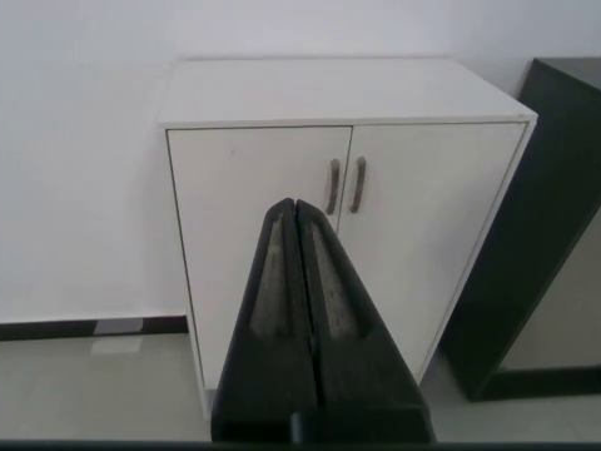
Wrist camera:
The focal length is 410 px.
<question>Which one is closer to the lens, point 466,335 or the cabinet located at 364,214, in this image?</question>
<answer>cabinet located at 364,214</answer>
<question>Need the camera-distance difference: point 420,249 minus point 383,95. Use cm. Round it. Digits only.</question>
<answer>11</answer>
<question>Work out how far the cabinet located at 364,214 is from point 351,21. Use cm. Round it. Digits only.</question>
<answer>32</answer>
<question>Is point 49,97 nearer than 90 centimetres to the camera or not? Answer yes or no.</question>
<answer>Yes</answer>
